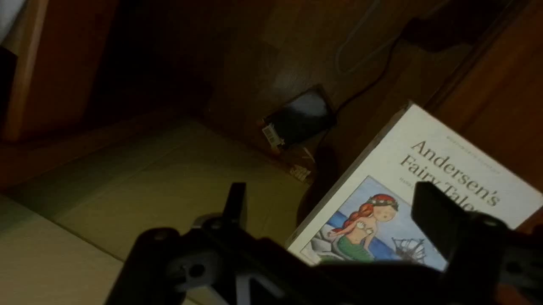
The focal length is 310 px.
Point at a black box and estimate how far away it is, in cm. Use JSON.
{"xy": [302, 120], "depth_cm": 82.1}
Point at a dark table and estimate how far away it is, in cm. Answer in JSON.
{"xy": [501, 101], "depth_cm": 26.3}
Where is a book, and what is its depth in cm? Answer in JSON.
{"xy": [382, 186], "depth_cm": 28.4}
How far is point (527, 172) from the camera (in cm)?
27.8
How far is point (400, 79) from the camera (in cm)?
75.5
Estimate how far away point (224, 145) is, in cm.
82.5
